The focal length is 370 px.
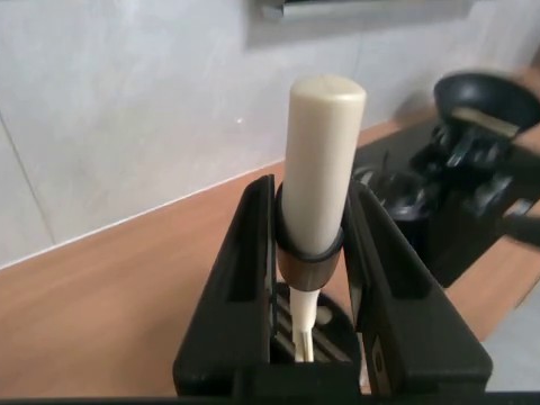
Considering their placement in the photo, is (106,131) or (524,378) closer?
(106,131)

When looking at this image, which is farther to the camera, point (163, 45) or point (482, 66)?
point (482, 66)

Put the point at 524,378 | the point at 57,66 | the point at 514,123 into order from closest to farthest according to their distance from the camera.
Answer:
the point at 57,66 → the point at 514,123 → the point at 524,378

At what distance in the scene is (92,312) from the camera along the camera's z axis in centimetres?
56.3

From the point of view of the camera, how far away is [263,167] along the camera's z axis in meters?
0.918

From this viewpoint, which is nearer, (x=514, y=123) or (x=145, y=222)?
(x=145, y=222)

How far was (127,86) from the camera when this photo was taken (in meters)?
0.608

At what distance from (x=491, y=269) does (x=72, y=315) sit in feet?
2.528

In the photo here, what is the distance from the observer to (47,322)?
54.4 centimetres

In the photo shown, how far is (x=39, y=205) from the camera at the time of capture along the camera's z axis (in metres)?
0.622

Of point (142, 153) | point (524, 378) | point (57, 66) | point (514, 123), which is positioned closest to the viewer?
point (57, 66)

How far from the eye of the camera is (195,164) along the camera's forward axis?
0.796 m

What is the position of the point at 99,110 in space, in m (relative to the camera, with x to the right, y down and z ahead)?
(-0.279, -0.150, 0.600)

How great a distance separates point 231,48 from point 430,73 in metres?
0.795

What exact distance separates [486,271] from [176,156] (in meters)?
0.672

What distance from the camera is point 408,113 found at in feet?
4.050

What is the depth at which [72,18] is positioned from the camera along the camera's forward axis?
50.6 cm

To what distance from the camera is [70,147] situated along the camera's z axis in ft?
1.979

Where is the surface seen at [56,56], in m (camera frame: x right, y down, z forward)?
(-0.303, -0.207, 0.519)

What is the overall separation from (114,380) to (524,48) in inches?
74.41

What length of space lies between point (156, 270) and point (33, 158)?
264mm

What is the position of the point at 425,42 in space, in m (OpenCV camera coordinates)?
(0.464, -0.479, 1.068)

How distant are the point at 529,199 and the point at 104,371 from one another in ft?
3.230
